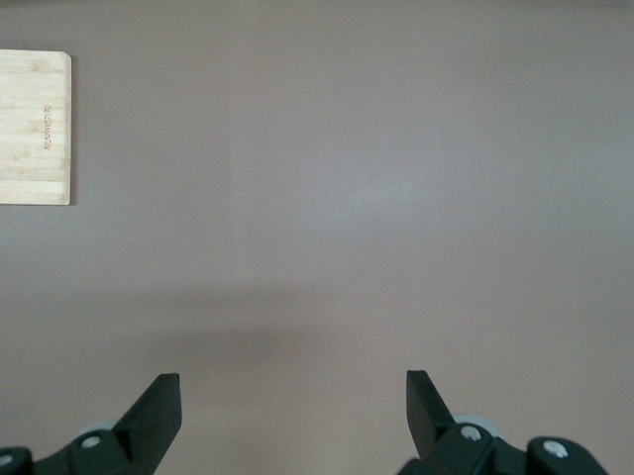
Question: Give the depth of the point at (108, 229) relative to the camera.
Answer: Maybe 61.6 centimeters.

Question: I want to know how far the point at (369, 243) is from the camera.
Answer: It's 62.5 centimeters away.

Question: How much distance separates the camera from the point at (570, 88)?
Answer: 62.4 centimeters.

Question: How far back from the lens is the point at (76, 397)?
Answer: Estimated at 62.2 centimeters.

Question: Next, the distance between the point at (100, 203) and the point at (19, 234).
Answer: It comes to 14.0 centimeters.

